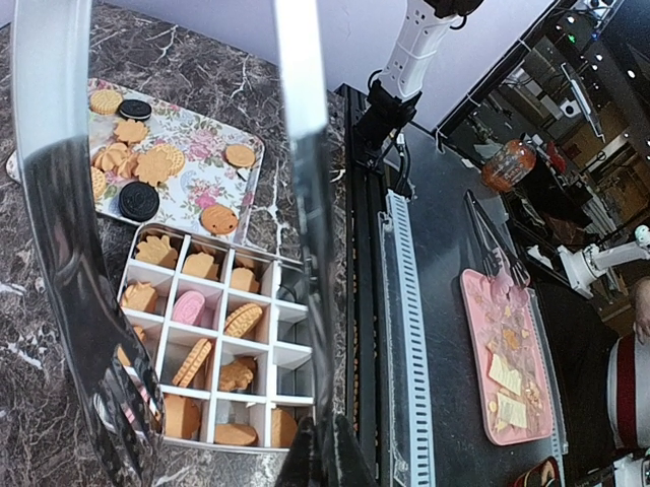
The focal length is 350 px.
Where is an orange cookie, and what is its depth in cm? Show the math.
Location: (240, 156)
Opposite edges: (225, 156), (255, 156)
Size in the image = 255 - 225 = 30 px
Physical size ≈ 4.2 cm
Distance = focal length * physical size / size in the image = 350 * 4.2 / 30 = 49.0 cm
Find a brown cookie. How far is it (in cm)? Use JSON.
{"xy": [219, 220], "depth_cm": 38.7}
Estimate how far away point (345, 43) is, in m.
0.700
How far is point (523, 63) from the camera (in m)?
0.666
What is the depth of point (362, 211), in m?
0.535
